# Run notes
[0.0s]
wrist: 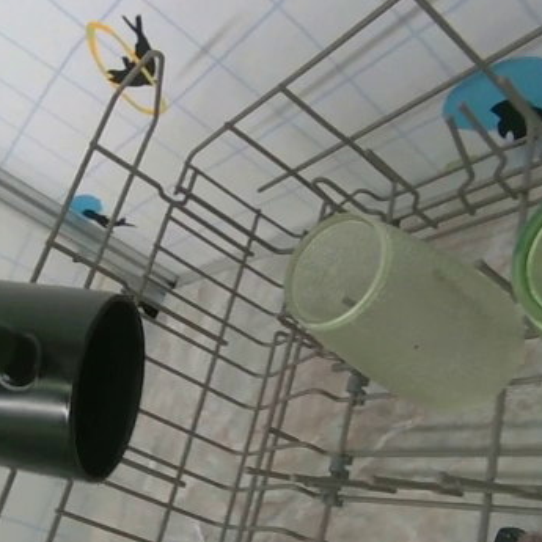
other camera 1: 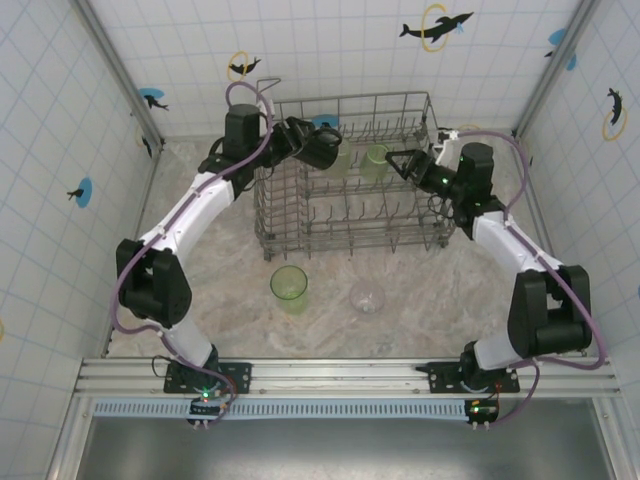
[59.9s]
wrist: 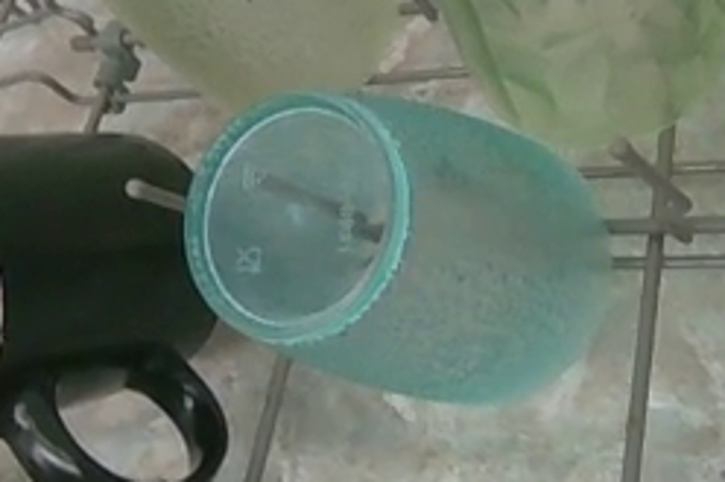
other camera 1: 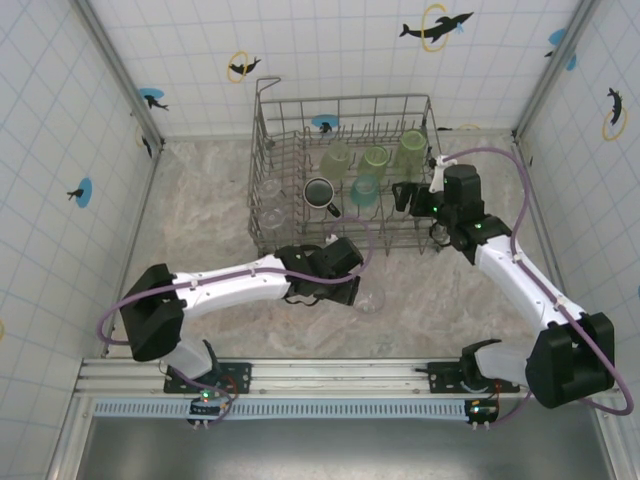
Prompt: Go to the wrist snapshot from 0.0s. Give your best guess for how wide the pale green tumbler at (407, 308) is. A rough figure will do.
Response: That'd be about 7cm.

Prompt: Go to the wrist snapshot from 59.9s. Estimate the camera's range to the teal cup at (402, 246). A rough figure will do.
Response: 23cm or so.

